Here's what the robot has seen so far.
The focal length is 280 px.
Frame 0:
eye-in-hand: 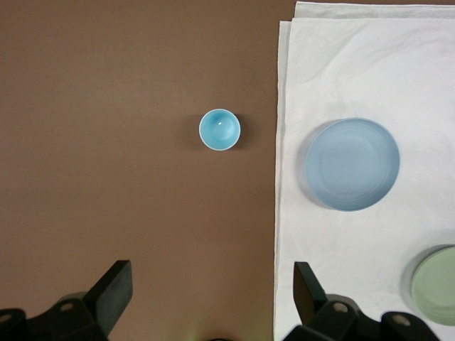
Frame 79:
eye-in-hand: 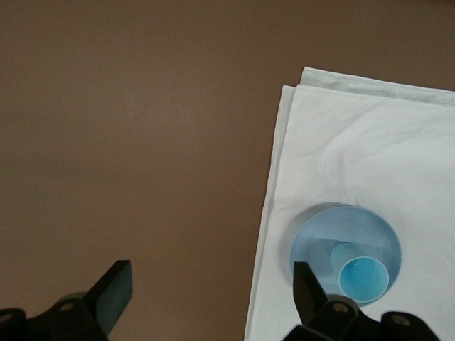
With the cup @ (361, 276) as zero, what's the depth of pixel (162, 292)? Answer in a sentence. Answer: The additional distance from the camera to pixel (162, 292), beyond the cup @ (361, 276), is 3.5 inches.
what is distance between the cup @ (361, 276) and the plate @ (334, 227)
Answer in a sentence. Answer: The segment joining the cup @ (361, 276) and the plate @ (334, 227) has a length of 3.6 inches.
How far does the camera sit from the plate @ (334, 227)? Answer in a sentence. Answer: The distance from the camera to the plate @ (334, 227) is 19.8 inches.
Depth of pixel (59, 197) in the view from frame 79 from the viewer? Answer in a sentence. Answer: Pixel (59, 197) in the view from frame 79 lies at roughly 21.4 inches from the camera.
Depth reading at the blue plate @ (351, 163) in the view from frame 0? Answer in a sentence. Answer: The blue plate @ (351, 163) in the view from frame 0 is at a depth of 23.1 inches.
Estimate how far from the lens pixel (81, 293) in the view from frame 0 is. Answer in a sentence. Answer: The distance between the lens and pixel (81, 293) in the view from frame 0 is 26.1 inches.
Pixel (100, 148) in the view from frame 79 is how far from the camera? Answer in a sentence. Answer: Relative to the camera, pixel (100, 148) in the view from frame 79 sits at a depth of 20.7 inches.
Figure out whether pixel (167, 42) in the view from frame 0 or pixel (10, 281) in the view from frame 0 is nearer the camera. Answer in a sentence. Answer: Looking at pixel (10, 281) in the view from frame 0 and pixel (167, 42) in the view from frame 0, the camera sits closer to pixel (167, 42) in the view from frame 0.
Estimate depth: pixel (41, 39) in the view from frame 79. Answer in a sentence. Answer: The distance between the lens and pixel (41, 39) in the view from frame 79 is 20.0 inches.
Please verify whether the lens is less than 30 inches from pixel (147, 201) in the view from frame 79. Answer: Yes.
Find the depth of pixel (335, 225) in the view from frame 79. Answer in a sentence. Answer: From the look of it, pixel (335, 225) in the view from frame 79 is 19.8 inches from the camera.
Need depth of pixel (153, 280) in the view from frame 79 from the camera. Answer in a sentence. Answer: The camera depth at pixel (153, 280) in the view from frame 79 is 21.7 inches.
